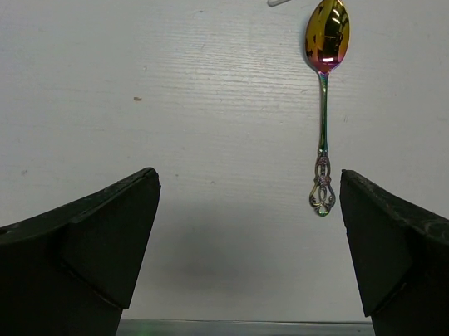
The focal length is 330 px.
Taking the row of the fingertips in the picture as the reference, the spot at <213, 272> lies below it.
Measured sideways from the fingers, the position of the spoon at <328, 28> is 2.6 in right.
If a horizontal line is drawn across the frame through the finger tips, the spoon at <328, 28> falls above it.
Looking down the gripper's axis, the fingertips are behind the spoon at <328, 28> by 7.1 in.
